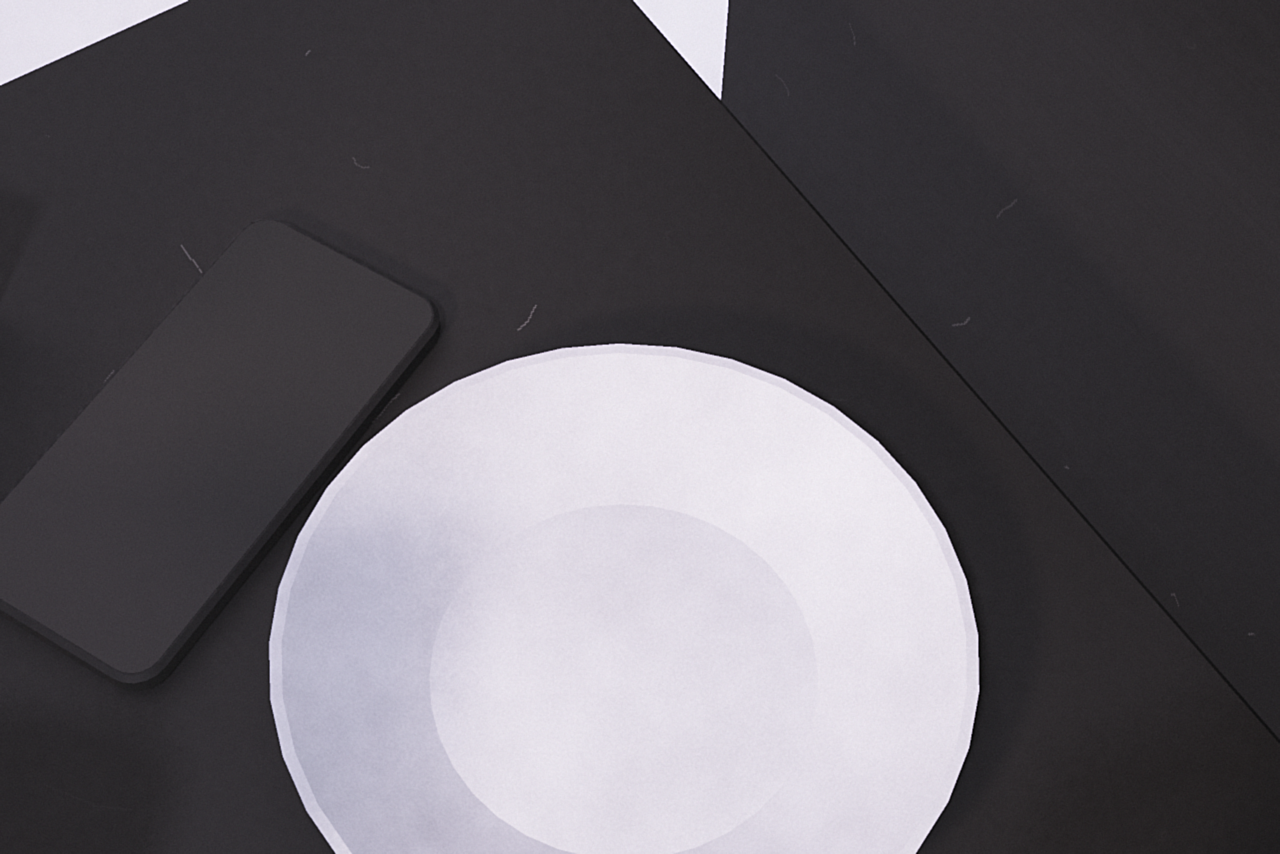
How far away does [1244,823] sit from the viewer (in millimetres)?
543

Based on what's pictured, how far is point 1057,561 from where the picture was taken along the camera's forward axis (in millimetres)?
581

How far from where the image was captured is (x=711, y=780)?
0.542 m

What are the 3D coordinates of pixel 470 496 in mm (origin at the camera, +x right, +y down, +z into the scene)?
(-45, 19, 576)

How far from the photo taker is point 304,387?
59.6 cm

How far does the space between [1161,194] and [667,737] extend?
253 mm

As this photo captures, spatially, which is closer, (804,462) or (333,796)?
(333,796)

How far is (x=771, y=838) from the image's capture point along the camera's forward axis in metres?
0.530

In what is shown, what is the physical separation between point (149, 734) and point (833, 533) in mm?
185

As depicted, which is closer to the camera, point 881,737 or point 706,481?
point 881,737

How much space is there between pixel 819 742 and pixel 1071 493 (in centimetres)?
30.7

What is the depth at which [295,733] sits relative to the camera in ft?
1.723

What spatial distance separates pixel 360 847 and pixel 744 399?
0.159 metres

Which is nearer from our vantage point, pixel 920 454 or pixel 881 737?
pixel 881 737

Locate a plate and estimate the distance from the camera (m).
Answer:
[623, 623], 0.564 m

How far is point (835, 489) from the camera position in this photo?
0.572m

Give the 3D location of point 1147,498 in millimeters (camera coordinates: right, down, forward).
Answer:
(183, 26, 776)

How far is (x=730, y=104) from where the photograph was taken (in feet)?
3.023
